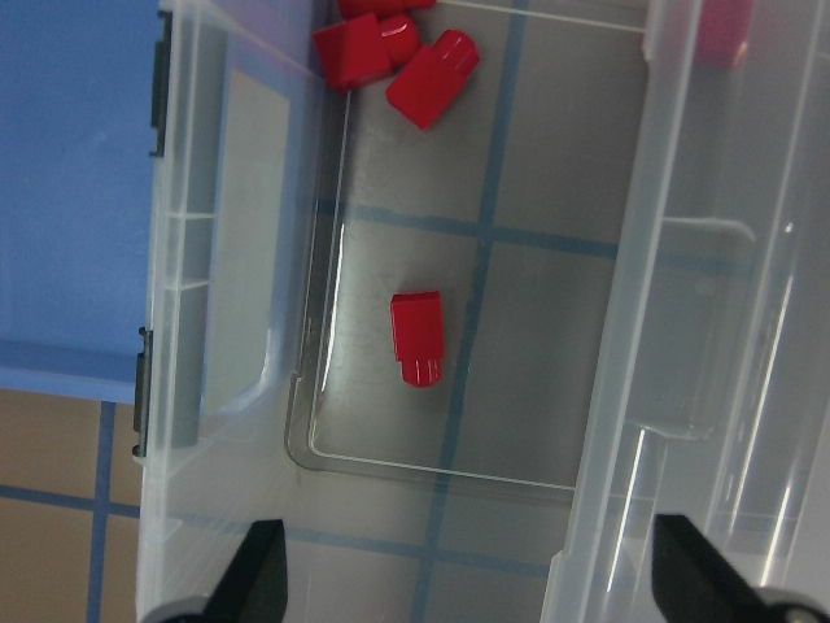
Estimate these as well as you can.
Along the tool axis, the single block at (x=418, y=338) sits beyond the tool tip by 21.4 centimetres.
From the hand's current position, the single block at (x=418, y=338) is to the left.
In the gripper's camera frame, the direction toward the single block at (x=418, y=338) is up.
